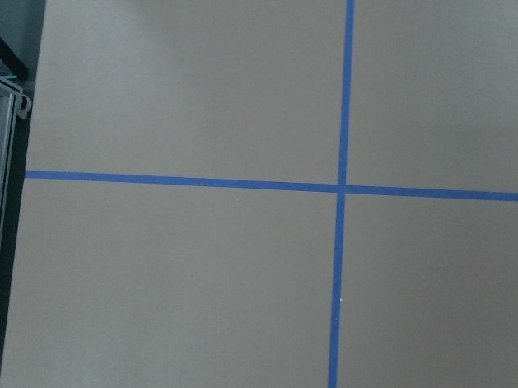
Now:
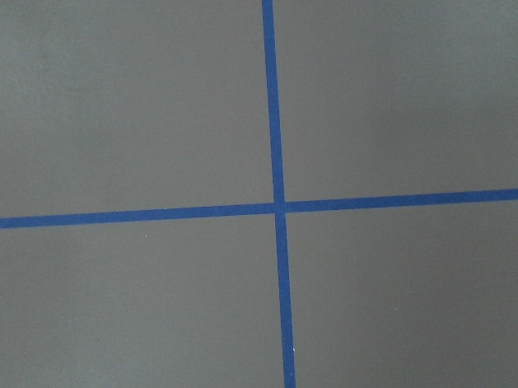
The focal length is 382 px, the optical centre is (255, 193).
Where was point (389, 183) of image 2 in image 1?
[427, 179]
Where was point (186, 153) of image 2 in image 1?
[274, 140]
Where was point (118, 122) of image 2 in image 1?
[224, 111]
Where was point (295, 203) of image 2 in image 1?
[353, 186]
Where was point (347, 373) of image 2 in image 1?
[382, 323]
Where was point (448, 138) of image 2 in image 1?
[476, 150]
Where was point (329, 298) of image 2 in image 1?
[373, 262]
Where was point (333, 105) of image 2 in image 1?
[390, 116]
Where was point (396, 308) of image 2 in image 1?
[425, 276]
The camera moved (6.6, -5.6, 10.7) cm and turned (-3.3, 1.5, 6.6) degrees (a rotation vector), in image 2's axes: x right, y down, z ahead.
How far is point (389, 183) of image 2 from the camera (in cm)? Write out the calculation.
Match in image 1: (427, 179)
Lens distortion: small
With the camera's turn undone = (427, 179) rotated by (3.3, -1.5, -6.6) degrees = (412, 138)
Parallax in y = 138 - 183 = -45 px
Pixels from centre = 138 - 193 = -55 px
Depth = (focal length × move down - pixels from centre × move ahead) / parallax = (382 × (-5.6) - (-55) × 10.7) / (-45) = (-2139.2 - (-588.5)) / (-45) = -1550.7 / (-45) = 34.5 cm
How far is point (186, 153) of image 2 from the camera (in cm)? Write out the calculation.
Match in image 1: (274, 140)
Lens distortion: small
With the camera's turn undone = (274, 140) rotated by (3.3, -1.5, -6.6) degrees = (257, 116)
Parallax in x = 257 - 186 = 71 px
Pixels from centre = 257 - 255 = 2 px
Depth = (focal length × move right - pixels from centre × move ahead) / parallax = (382 × 6.6 - 2 × 10.7) / 71 = (2521.2 - 21.4) / 71 = 2499.8 / 71 = 35.2 cm
